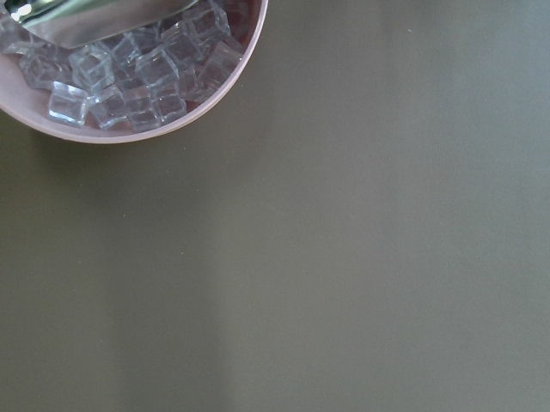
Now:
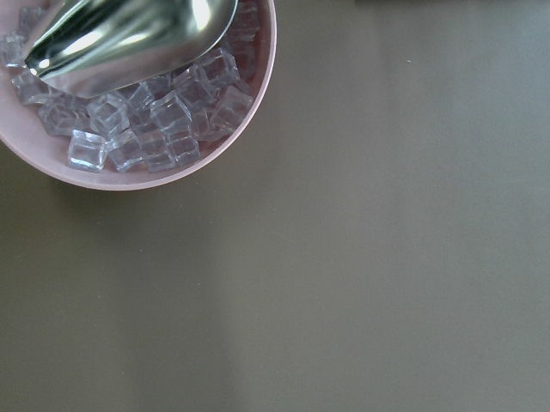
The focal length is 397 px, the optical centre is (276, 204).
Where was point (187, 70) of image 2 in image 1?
[176, 25]
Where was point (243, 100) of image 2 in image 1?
[234, 58]
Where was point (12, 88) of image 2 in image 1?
out of view
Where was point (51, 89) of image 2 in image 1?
[32, 38]
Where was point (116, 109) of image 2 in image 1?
[99, 61]
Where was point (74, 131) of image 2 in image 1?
[55, 83]
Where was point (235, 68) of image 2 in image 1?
[226, 25]
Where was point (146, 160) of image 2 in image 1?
[130, 117]
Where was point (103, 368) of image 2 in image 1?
[82, 335]
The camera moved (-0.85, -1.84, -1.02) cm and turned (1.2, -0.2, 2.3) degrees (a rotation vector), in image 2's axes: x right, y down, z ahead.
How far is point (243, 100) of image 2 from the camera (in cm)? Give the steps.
Same point in image 1: (234, 58)
Lens distortion: small
With the camera's turn undone = (234, 58) rotated by (-1.2, 0.2, -2.3) degrees = (230, 69)
Parallax in y = 69 − 100 = -31 px
Pixels from centre = 69 − 204 = -135 px
Depth = (focal length × move down − pixels from centre × move ahead) / parallax = (397 × (-1.84) − (-135) × (-1.02)) / (-31) = (-730.48 − 137.7) / (-31) = -868.18 / (-31) = 28.0 cm
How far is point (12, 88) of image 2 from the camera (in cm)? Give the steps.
Same point in image 1: out of view, so can't triangulate
Estimated depth ≈ 27.5 cm
